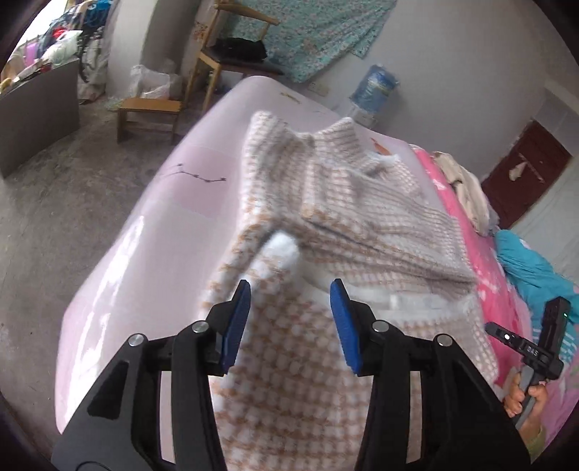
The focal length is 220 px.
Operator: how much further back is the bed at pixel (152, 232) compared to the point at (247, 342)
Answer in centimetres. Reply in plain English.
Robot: Close to 3.5 centimeters.
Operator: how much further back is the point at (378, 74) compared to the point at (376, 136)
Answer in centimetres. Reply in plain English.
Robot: Close to 61.3 centimeters.
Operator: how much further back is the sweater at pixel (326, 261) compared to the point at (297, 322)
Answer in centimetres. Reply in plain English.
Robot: Close to 5.2 centimeters.
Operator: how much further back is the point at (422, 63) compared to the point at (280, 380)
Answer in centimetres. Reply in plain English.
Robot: Close to 110.5 centimeters.
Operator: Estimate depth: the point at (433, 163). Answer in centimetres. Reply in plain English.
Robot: Maybe 64.9 centimeters.
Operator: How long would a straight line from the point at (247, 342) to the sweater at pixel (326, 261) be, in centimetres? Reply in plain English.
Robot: ~10.8 centimeters
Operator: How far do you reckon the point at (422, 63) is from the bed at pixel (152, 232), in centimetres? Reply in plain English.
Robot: roughly 215.8 centimeters
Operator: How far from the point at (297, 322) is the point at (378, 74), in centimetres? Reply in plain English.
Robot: 175.3 centimeters
